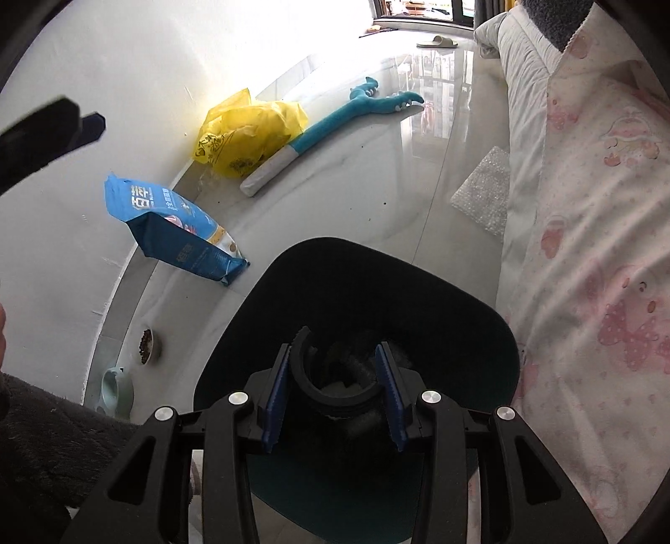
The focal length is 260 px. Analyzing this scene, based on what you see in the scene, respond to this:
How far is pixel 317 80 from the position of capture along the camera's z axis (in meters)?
0.880

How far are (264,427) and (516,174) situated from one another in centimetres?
37.1

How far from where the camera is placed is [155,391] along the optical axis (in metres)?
0.517

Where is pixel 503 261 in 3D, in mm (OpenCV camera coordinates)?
(202, -24, 257)

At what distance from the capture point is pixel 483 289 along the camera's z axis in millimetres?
427

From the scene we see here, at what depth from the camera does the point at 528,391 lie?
112 mm

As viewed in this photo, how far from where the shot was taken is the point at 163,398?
50.5 cm

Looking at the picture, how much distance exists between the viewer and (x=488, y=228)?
18.40 inches

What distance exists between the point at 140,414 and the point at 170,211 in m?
0.577

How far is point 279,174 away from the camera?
26.28 inches

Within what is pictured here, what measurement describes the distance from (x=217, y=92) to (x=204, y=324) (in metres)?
0.737

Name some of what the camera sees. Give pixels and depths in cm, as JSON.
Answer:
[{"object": "dark bin", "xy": [482, 318], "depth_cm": 16.1}]

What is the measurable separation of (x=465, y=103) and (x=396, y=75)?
33.4cm

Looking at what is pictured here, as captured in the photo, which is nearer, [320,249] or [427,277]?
[427,277]

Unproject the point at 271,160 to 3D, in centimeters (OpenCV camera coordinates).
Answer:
(-17.0, -33.3, 63.9)

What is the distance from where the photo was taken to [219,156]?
0.593 m

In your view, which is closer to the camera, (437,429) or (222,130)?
(437,429)

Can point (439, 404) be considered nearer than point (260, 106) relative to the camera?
Yes
